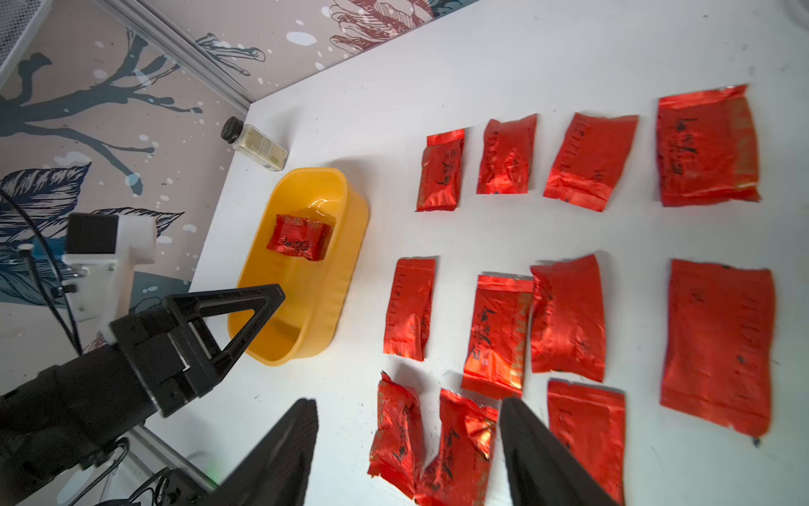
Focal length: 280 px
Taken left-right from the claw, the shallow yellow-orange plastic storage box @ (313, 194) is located 15.0 cm to the left.
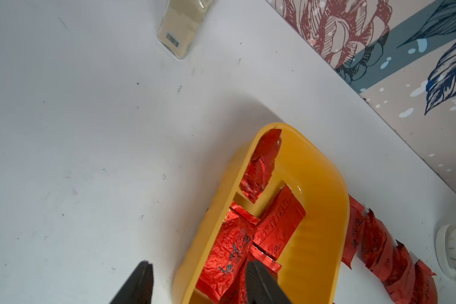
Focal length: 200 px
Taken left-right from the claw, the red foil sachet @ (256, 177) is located 6.3 cm to the right.
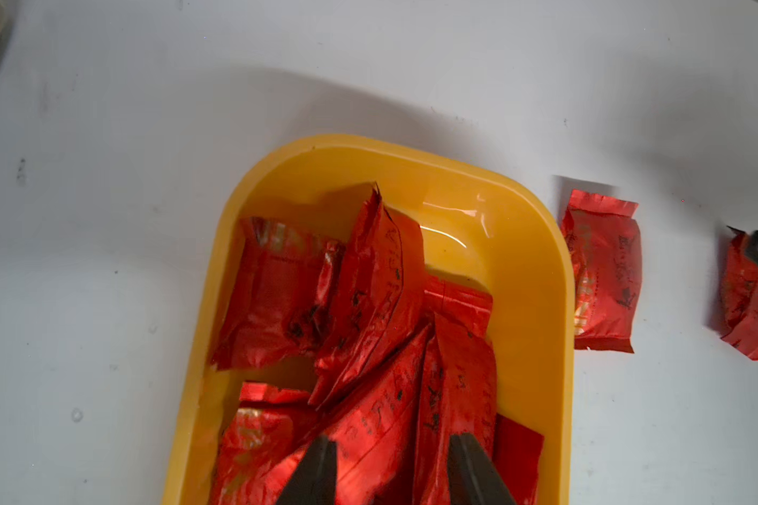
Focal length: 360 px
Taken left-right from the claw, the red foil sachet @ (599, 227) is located 14.3 cm to the right.
